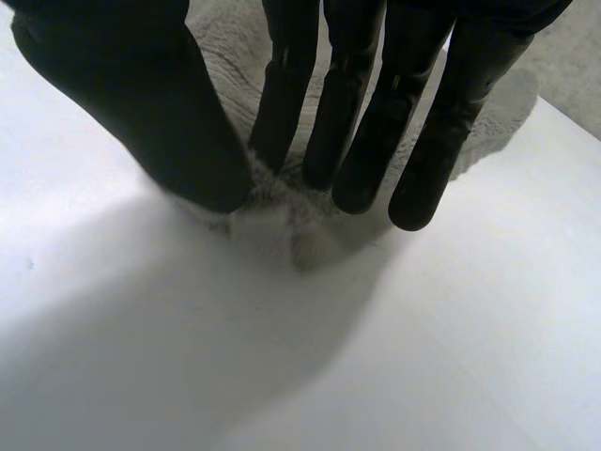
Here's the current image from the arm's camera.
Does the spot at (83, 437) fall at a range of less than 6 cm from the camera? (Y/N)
N

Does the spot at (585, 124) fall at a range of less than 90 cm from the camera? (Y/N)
Y

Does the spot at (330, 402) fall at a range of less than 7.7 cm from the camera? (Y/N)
N

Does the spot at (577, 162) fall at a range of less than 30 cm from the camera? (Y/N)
N

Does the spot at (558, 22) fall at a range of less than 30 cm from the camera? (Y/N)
N

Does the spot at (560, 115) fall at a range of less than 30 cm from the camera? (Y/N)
N

